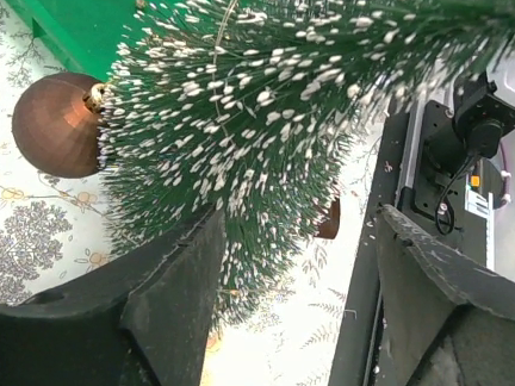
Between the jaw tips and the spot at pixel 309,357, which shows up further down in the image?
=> the spot at pixel 309,357
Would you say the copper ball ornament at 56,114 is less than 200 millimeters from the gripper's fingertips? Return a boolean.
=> true
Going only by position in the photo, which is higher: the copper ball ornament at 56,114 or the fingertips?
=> the copper ball ornament at 56,114
